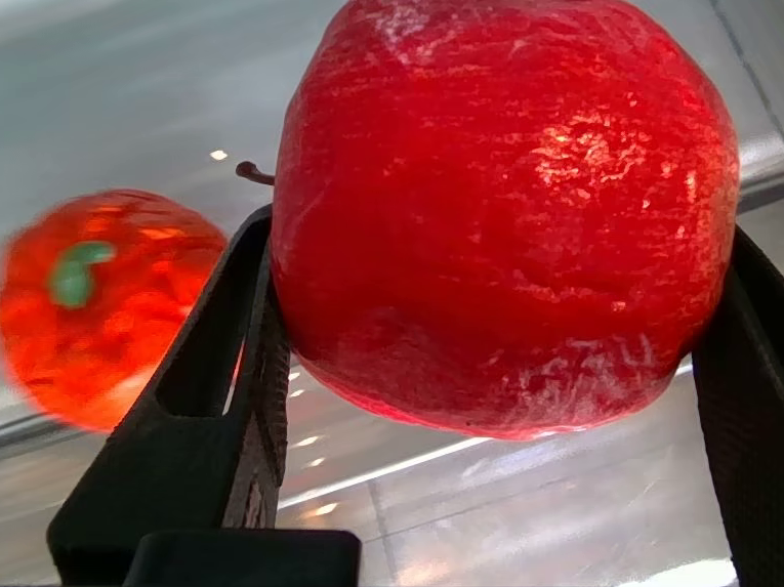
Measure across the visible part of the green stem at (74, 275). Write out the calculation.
Real size ≈ 2.1 cm
Edges: (57, 305), (96, 241)
Size in pixels = √((96 − 57)² + (305 − 241)²) = 75 px
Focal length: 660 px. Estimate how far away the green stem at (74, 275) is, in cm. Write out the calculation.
Depth = focal length × real size / size in pixels = 660 × 2.1 / 75 = 18.5 cm
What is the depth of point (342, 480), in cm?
29.1
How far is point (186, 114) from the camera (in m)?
0.258
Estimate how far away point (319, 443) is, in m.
0.292
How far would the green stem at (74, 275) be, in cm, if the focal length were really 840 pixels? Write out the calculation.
Depth = focal length × real size / size in pixels = 840 × 2.1 / 75 = 23.5 cm
